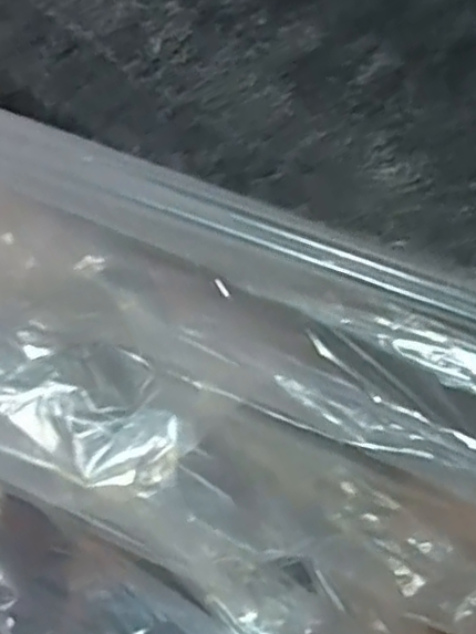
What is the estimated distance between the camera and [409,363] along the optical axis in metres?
0.32

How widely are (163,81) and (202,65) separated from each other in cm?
2.0

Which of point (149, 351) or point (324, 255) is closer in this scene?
point (324, 255)

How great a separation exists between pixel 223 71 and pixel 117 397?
169mm

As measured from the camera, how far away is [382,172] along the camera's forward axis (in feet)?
1.16

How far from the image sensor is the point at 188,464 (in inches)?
15.54

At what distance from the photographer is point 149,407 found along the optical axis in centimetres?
40.3

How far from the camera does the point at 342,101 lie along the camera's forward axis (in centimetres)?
36.7

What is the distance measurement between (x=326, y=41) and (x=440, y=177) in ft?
0.29

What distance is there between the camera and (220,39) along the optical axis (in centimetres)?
38.7

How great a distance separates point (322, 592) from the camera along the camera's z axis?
0.40 m

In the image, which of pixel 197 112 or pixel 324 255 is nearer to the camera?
pixel 324 255

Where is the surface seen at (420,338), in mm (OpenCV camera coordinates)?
(77, 9, 314)

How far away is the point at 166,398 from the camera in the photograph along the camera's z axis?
404 mm

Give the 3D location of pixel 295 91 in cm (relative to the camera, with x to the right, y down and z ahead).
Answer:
(2.8, -10.4, 37.2)

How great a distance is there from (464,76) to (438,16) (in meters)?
0.04

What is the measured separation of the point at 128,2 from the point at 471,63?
16.8 cm

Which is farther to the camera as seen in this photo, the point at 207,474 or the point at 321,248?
the point at 207,474

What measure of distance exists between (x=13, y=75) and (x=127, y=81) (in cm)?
5.4

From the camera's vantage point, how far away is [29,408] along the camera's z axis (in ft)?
1.30

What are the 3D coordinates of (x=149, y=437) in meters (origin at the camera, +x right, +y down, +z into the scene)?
(-0.045, 0.064, 0.399)
